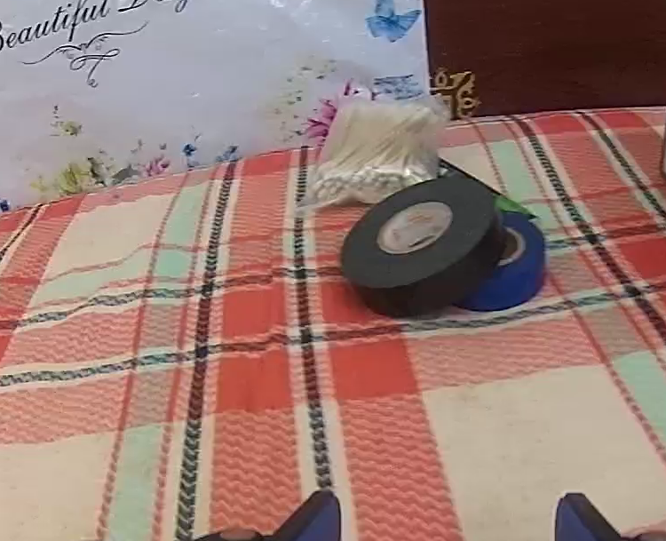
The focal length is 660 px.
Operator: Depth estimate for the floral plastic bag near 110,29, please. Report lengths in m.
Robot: I'd say 0.424 m.
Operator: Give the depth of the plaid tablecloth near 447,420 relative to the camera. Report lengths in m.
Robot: 0.236 m or so.
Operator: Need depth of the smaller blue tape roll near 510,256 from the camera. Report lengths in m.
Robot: It's about 0.297 m away.
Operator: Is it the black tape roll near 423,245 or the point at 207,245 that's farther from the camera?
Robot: The point at 207,245 is farther.
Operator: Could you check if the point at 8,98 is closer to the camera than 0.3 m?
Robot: no
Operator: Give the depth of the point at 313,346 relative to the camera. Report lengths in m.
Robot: Roughly 0.280 m.
